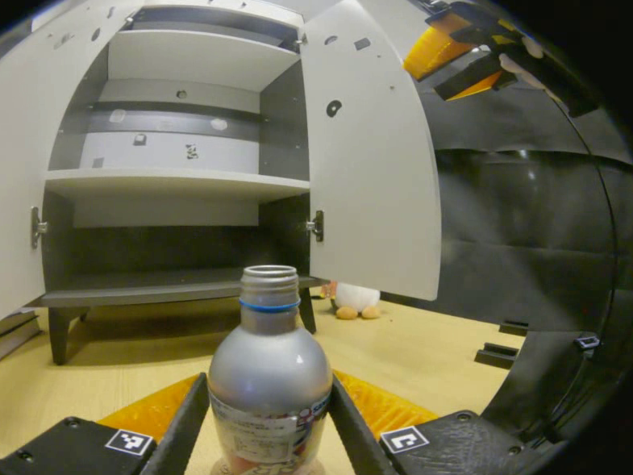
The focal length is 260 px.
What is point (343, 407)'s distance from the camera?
0.093 m

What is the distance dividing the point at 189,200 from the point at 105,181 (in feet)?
0.872

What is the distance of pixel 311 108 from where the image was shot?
46.8cm

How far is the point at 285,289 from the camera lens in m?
0.101

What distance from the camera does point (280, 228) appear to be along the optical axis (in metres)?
0.553

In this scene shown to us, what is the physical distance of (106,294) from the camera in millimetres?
253

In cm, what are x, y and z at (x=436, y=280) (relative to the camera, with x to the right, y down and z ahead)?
(14.6, 5.3, 28.2)

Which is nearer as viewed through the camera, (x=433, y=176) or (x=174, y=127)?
(x=433, y=176)

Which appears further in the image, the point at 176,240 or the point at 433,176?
the point at 176,240

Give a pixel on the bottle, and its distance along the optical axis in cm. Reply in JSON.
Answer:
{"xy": [269, 387], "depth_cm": 8.2}

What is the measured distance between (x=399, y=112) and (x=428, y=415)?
0.368m

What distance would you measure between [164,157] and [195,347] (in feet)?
1.637

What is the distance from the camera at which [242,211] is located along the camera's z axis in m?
0.625

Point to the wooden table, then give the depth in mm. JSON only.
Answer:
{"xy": [415, 355], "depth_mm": 381}

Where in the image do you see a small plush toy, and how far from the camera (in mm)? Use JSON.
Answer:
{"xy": [356, 298], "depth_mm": 565}

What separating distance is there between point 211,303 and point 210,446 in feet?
1.716

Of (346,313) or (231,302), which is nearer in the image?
(346,313)

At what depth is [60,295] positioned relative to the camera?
210 mm

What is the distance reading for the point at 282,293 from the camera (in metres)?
0.100

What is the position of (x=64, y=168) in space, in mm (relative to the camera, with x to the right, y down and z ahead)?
(-442, -166, 282)
